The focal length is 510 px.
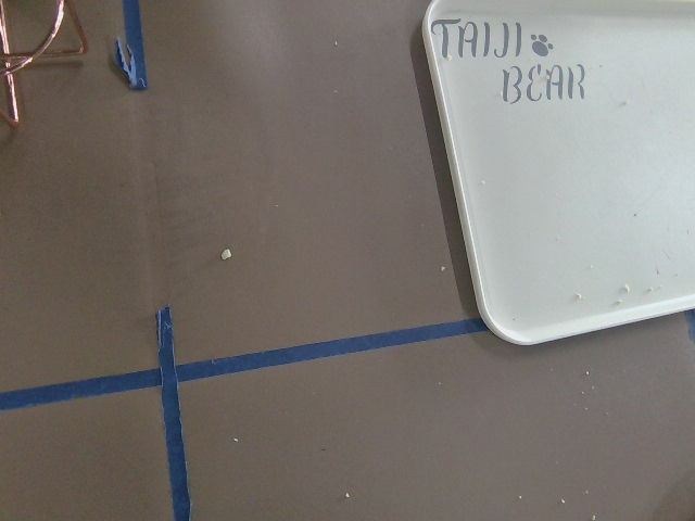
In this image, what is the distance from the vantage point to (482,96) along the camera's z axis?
1.253 ft

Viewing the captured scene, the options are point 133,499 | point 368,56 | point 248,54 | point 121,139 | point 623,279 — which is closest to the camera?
point 133,499

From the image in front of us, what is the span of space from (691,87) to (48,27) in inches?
19.98

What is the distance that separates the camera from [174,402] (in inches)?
11.48

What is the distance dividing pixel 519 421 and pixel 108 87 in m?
0.346

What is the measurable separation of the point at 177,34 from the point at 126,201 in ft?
0.379

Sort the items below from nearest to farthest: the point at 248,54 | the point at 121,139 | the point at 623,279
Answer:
the point at 121,139
the point at 248,54
the point at 623,279

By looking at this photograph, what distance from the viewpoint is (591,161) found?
402 mm

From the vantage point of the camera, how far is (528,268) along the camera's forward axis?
0.370 meters

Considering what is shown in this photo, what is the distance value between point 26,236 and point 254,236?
0.417 ft

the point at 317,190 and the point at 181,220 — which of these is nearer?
the point at 181,220

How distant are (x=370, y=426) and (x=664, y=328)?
0.832ft

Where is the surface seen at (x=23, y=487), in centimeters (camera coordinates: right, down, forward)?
(-17.1, 11.9, 26.5)

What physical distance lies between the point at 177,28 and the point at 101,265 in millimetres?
159

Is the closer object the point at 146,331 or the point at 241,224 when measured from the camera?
the point at 146,331

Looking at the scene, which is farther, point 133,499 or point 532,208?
point 532,208

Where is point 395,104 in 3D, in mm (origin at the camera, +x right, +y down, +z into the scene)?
(34, -114, 361)

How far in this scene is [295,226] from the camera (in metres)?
0.327

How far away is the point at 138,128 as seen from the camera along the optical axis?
1.013 ft

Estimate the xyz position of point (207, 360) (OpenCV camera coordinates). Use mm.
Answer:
(-83, 58, 300)

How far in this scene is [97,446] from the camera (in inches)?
10.92

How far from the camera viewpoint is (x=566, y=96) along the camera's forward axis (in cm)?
40.5

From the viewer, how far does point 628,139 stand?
1.366ft
